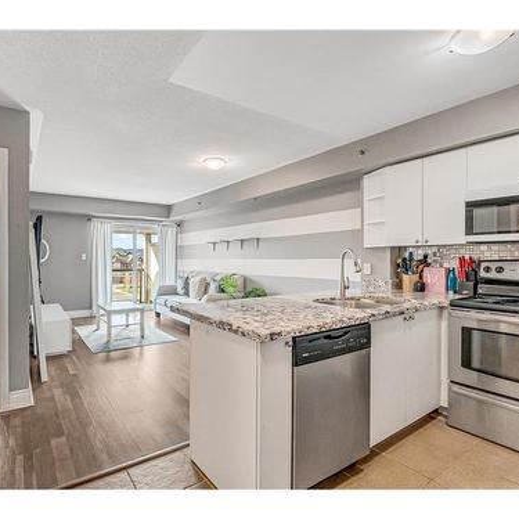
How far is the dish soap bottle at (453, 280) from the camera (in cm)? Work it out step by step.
Endpoints: (451, 267), (453, 293)
Actual span ≈ 22.7 cm
Apparent span = sqrt((453 - 451)^2 + (293 - 267)^2) = 26 px
Focal length ≈ 320 px
Distance from the camera = focal length * actual span / apparent span = 320 * 22.7 / 26 = 279.4 cm
